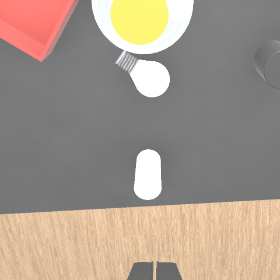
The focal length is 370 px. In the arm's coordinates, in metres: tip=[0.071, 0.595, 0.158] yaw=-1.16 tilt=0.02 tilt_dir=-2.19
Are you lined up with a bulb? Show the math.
Bulb: at (145, 75)
Where the gripper would land: (155, 71)
Offset right in the picture ≈ -0.009 m
Offset up in the picture ≈ -0.003 m
Picture right, in the arm's axes = (cos(yaw), sin(yaw)) = (cos(-1.16), sin(-1.16)) = (0.399, -0.917)
Picture up, in the arm's axes = (-sin(yaw), cos(yaw)) = (0.917, 0.399)
Move = offset right * picture right + offset up * picture up = -0.009 * (0.399, -0.917) + (-0.003) * (0.917, 0.399) = (-0.006, 0.007) m
New position = tip + move = (0.071, 0.595) + (-0.006, 0.007) = (0.065, 0.602) m
Length of the move = sqrt((-0.006)^2 + 0.007^2) = 0.009 m
Lined up (within 0.02 m)? 0.009 < 0.02, so yes
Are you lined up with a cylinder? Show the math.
Cylinder: at (147, 175)
Where the gripper would land: (155, 71)
Offset right in the picture ≈ -0.006 m
Offset up in the picture ≈ -0.098 m
Picture right, in the arm's axes = (cos(yaw), sin(yaw)) = (cos(-1.16), sin(-1.16)) = (0.399, -0.917)
Picture up, in the arm's axes = (-sin(yaw), cos(yaw)) = (0.917, 0.399)
Move = offset right * picture right + offset up * picture up = -0.006 * (0.399, -0.917) + (-0.098) * (0.917, 0.399) = (-0.092, -0.034) m
New position = tip + move = (0.071, 0.595) + (-0.092, -0.034) = (-0.021, 0.561) m
Length of the move = sqrt((-0.092)^2 + (-0.034)^2) = 0.098 m
Lined up (within 0.02 m)? 0.098 >= 0.02, so no
